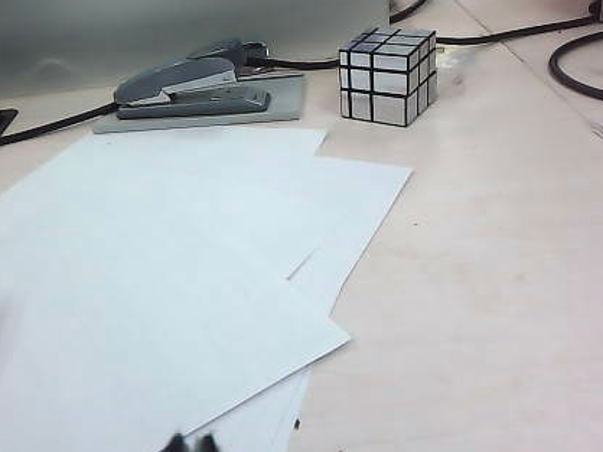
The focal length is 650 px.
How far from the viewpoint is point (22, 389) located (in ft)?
1.023

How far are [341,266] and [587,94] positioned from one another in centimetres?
27.8

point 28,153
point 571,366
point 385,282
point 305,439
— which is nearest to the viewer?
point 305,439

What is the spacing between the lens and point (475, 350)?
12.23 inches

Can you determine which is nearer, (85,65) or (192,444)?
(192,444)

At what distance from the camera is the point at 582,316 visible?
1.060 ft

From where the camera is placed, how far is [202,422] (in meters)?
0.287

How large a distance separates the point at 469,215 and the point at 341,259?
85 millimetres

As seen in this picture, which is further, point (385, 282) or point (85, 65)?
point (85, 65)

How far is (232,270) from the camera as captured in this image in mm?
374

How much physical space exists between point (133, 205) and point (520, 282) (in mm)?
250

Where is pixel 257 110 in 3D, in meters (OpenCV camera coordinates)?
(-0.037, -0.097, 0.544)

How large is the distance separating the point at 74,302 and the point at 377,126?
0.878 ft

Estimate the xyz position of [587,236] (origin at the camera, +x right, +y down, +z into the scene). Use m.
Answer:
(0.156, 0.005, 0.374)

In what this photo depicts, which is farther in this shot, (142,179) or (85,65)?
(85,65)

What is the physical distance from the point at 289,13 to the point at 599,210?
0.347 meters

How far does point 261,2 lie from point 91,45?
0.174 meters

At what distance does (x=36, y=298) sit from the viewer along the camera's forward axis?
369 mm

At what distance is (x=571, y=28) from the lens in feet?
2.127

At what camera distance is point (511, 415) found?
11.04 inches

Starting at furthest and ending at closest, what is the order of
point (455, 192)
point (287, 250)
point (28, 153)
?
point (28, 153) > point (455, 192) > point (287, 250)

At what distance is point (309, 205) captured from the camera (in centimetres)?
42.4

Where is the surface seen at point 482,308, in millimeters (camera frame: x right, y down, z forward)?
(88, 40, 333)
